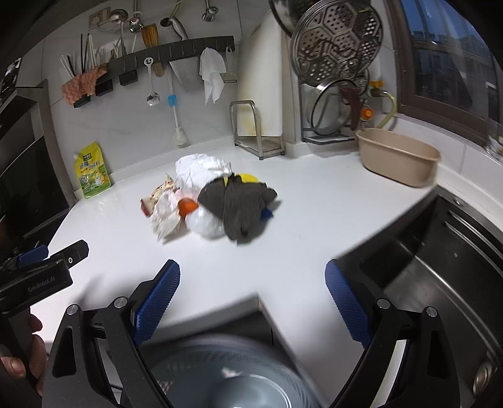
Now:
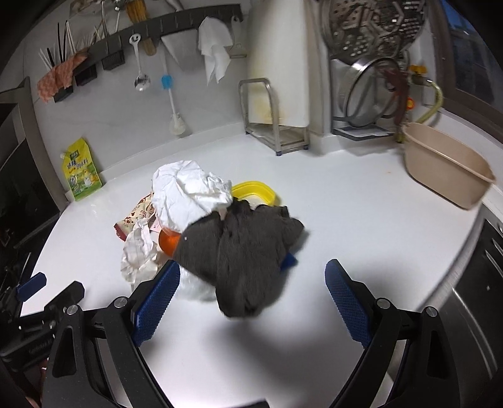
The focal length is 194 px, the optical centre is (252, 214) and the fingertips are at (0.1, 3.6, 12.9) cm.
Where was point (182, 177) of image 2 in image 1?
[200, 161]
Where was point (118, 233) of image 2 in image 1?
[142, 207]
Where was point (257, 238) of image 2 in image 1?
[246, 192]
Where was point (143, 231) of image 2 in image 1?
[170, 196]
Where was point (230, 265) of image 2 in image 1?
[232, 202]
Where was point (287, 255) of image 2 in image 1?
[265, 208]
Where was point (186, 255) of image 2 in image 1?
[205, 198]
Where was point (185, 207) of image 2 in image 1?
[204, 174]
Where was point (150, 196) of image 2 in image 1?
[165, 184]
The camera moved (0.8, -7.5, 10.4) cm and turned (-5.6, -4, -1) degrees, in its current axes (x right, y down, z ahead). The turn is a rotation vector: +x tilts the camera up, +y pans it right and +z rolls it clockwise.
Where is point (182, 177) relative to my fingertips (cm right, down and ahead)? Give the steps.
Match in image 1: (200, 161)
Lens distortion: too large to triangulate
Estimated depth ≈ 17.1 cm
Right of the camera ≈ -6.5 cm
Down from the camera ≈ -3.4 cm
From the fingertips = (right, down, depth) - fingertips = (-6.5, -3.4, 17.1) - (0.1, 3.6, 12.9) = (-6.6, -7.0, 4.2) cm
Would the fingertips close on that exact spot? no
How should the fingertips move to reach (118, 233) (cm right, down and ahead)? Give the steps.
Match in image 1: (142, 207)
Lens distortion: too large to triangulate
Estimated depth ≈ 22.7 cm
Right of the camera ≈ -19.1 cm
Down from the camera ≈ 2.8 cm
From the fingertips = (right, down, depth) - fingertips = (-19.1, 2.8, 22.7) - (0.1, 3.6, 12.9) = (-19.2, -0.8, 9.8) cm
Would the fingertips close on that exact spot? no
